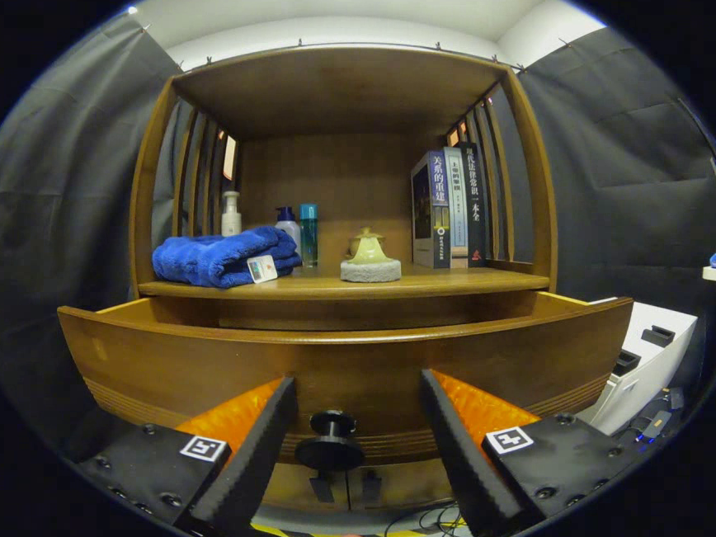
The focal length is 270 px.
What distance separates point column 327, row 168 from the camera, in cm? Maybe 64.4 cm.
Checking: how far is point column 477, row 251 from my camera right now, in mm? Looks like 481 mm.
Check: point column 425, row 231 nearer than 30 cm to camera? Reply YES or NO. NO
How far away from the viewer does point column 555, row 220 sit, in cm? Around 28.7 cm.
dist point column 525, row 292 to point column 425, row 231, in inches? Roughly 10.8 in in a straight line.
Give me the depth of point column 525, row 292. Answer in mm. About 313 mm from the camera.
